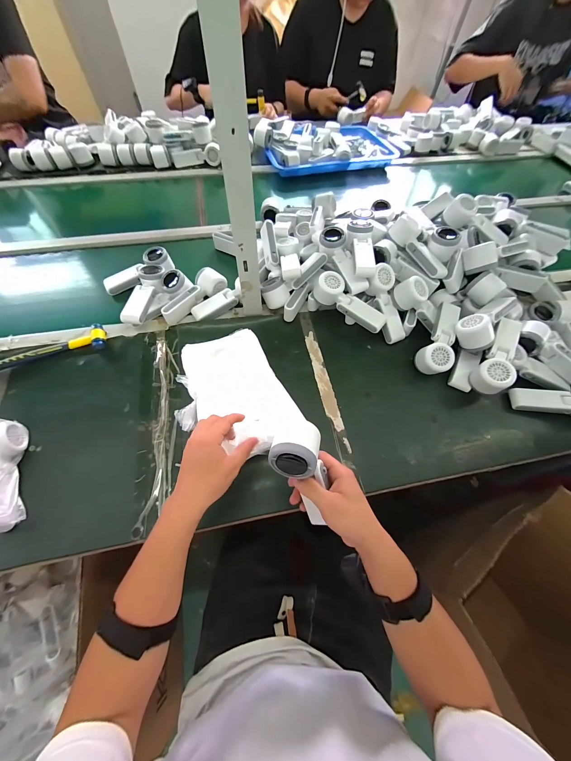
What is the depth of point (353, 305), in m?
0.56
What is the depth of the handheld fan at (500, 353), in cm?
52.4
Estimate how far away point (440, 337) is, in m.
0.54
